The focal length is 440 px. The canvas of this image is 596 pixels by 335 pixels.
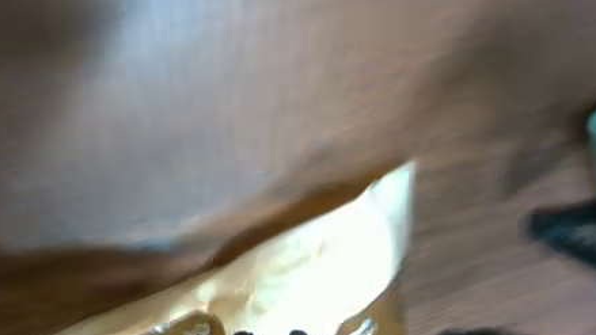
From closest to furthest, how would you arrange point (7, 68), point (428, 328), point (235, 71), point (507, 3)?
point (7, 68) → point (235, 71) → point (507, 3) → point (428, 328)

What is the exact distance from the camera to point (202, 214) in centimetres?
14.8

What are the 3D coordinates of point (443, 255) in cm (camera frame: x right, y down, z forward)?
(6.7, 4.1, 21.0)

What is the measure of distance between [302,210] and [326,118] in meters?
0.035

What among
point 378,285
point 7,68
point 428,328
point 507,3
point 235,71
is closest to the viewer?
point 7,68

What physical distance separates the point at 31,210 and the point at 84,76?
0.043 meters

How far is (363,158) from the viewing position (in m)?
0.169

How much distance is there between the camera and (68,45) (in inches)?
4.46

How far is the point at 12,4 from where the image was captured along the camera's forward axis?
0.344ft

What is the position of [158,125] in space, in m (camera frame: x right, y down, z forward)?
(-0.042, -0.013, 0.131)

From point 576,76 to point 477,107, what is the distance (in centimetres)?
5.4

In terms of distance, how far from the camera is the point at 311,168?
0.161 metres

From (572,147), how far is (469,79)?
0.265 feet

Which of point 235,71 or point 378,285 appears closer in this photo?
point 235,71

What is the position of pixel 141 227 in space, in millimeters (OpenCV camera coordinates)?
(-51, 19, 139)

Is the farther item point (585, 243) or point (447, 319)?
point (447, 319)

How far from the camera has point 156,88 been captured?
0.417ft

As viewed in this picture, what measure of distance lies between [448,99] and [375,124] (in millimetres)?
33

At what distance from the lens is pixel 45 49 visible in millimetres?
111

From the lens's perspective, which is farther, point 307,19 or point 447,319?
point 447,319

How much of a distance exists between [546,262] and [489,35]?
5.58 inches

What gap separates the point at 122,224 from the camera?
136mm

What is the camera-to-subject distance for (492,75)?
18.2 centimetres
